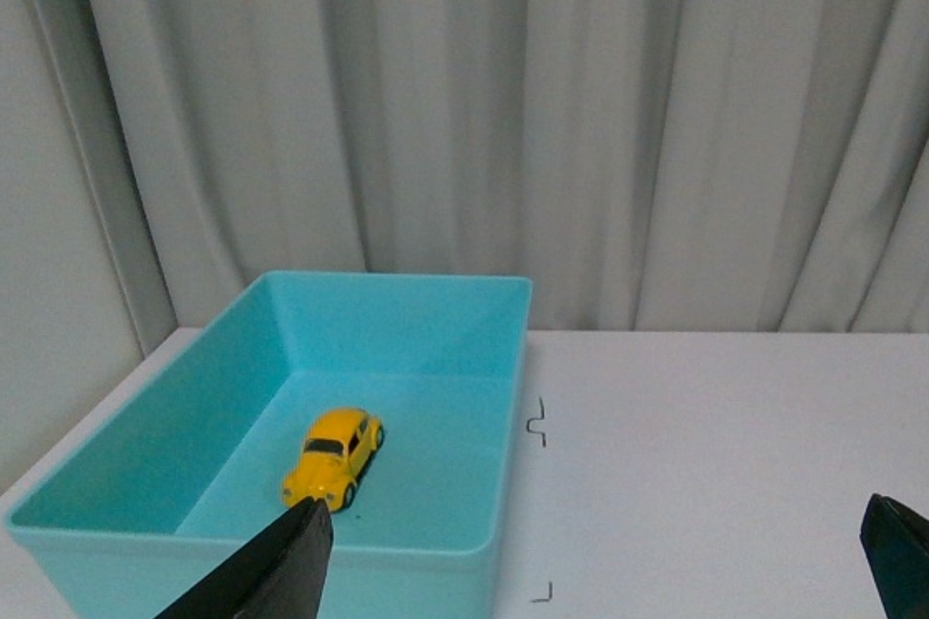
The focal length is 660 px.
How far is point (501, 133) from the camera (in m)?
0.571
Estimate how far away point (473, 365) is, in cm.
59.6
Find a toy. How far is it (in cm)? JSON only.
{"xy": [345, 437], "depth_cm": 45.6}
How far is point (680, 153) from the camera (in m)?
0.564
